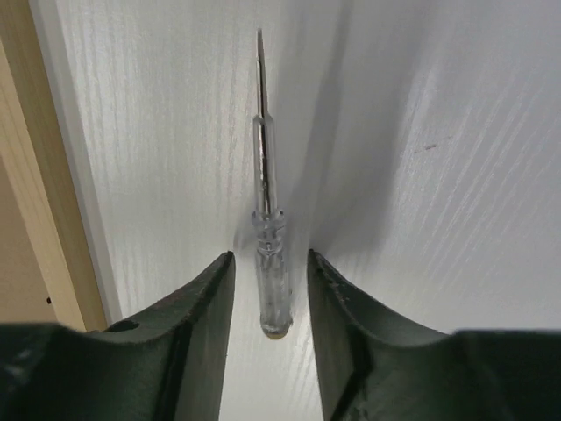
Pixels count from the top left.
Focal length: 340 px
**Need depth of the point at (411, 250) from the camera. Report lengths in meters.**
0.140 m

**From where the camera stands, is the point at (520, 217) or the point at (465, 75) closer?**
the point at (465, 75)

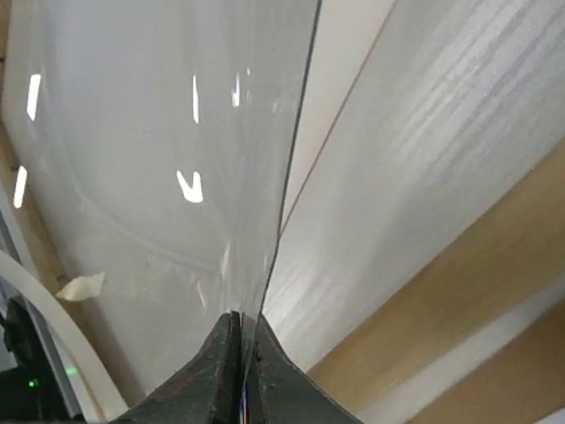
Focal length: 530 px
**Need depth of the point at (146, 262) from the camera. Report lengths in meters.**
0.312 m

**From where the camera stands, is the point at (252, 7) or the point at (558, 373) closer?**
the point at (558, 373)

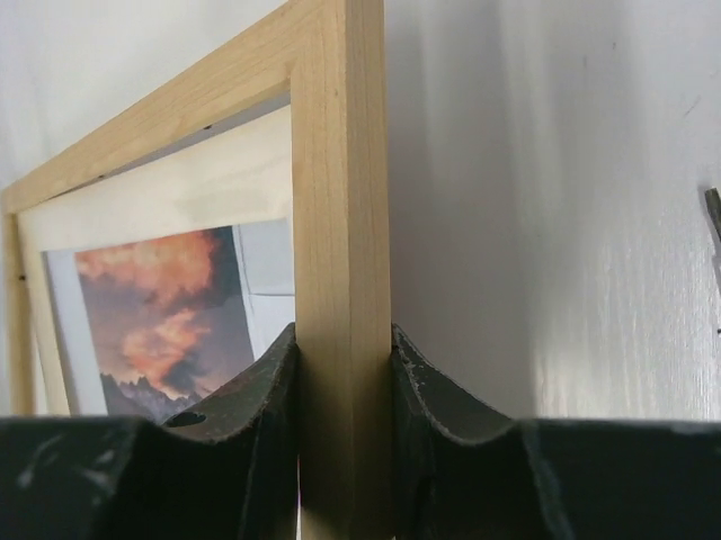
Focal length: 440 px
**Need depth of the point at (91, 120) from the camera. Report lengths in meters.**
0.284 m

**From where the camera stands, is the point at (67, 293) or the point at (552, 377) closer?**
the point at (552, 377)

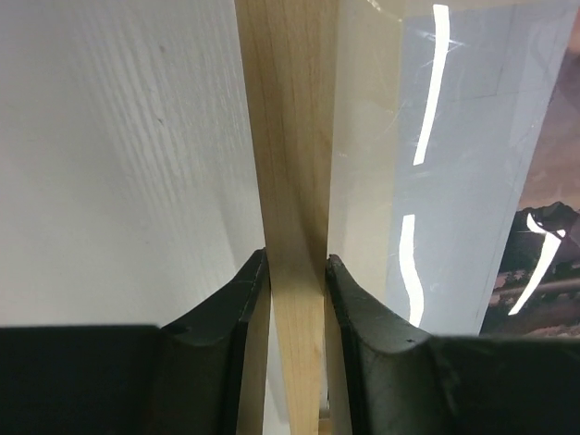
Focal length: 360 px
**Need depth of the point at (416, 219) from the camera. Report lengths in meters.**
0.186 m

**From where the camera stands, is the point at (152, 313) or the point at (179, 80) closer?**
the point at (179, 80)

